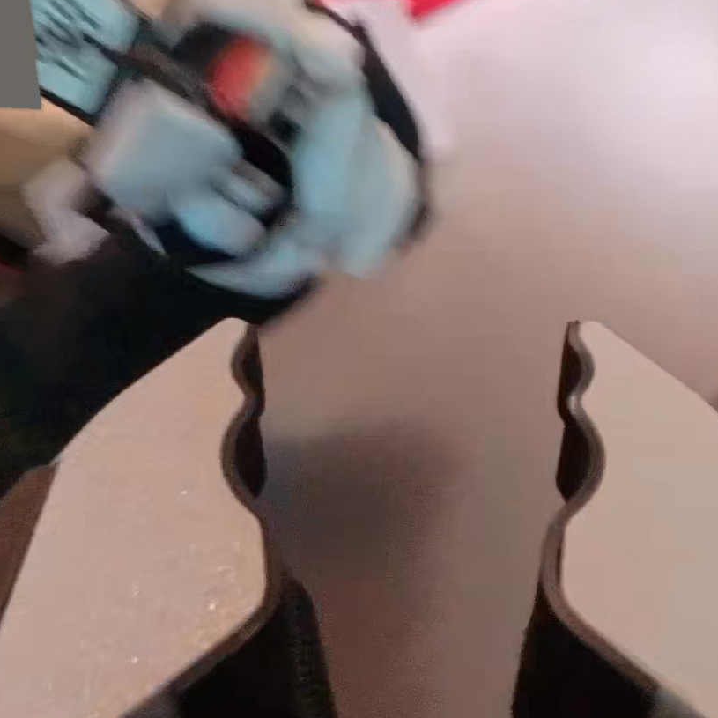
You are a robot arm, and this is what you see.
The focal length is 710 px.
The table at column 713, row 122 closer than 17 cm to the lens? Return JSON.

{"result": false}

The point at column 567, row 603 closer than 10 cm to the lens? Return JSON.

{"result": true}

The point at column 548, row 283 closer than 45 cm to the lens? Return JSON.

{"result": true}

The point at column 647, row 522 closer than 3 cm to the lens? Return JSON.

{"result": false}

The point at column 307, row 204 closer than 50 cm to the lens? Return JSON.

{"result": true}

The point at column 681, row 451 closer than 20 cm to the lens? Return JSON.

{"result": true}

